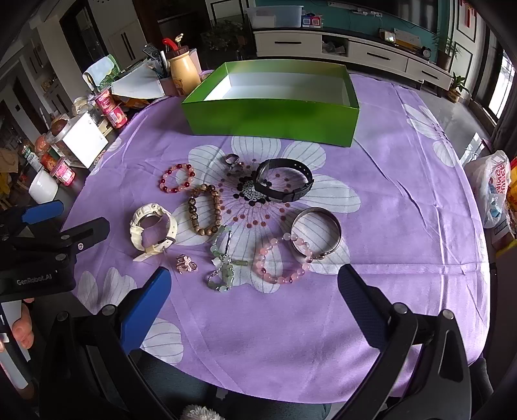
Pushing the floral purple cloth at (397,191) rightward: does that bring it nearer the image centre?
A: no
B: yes
A: no
Which side edge, right or left, would the floral purple cloth at (397,191) leave the frame through if it took the longest horizontal path out?
A: right
B: left
B: left
